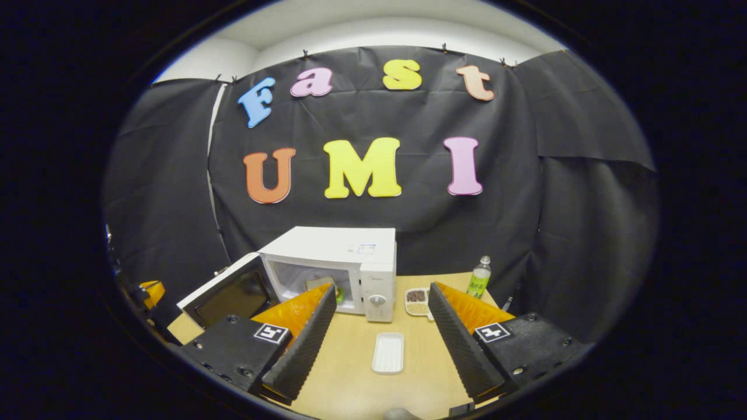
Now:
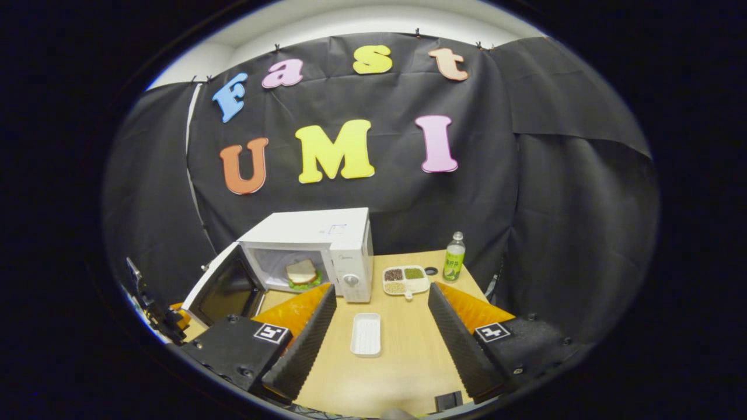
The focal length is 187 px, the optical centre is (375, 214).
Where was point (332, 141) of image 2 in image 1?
[361, 158]
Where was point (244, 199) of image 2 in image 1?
[266, 208]
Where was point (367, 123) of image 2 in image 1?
[397, 142]
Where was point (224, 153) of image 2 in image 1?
[248, 160]
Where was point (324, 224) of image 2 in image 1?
[351, 242]
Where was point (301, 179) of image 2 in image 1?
[327, 194]
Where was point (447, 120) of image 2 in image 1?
[474, 142]
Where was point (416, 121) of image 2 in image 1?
[445, 142]
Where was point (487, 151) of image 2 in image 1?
[512, 173]
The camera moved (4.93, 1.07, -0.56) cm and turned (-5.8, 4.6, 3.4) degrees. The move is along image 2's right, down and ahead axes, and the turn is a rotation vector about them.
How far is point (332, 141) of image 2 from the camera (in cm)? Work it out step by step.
In image 1: (361, 158)
Lens distortion: too large to triangulate
Estimated depth ~ 78.8 cm
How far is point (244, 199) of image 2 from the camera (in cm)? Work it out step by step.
In image 1: (266, 208)
Lens distortion: too large to triangulate
Estimated depth ~ 80.6 cm
